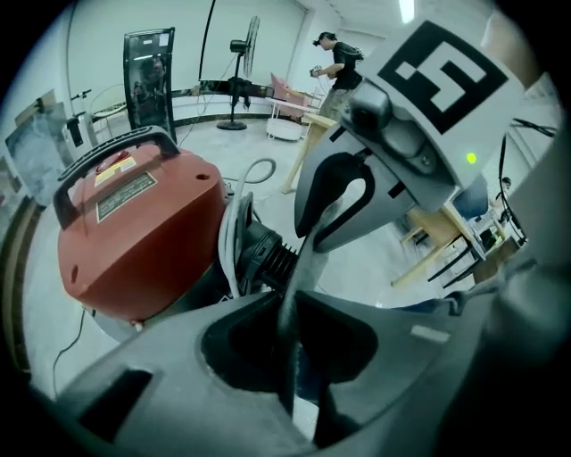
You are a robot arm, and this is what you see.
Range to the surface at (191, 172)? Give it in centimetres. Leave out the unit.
10.1
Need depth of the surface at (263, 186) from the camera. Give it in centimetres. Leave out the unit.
84.3
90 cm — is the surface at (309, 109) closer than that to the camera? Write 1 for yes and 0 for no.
0
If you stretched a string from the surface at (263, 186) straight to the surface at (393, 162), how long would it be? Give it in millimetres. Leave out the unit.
825
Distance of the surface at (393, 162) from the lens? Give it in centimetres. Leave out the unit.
7.5
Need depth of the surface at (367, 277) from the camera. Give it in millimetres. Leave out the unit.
601
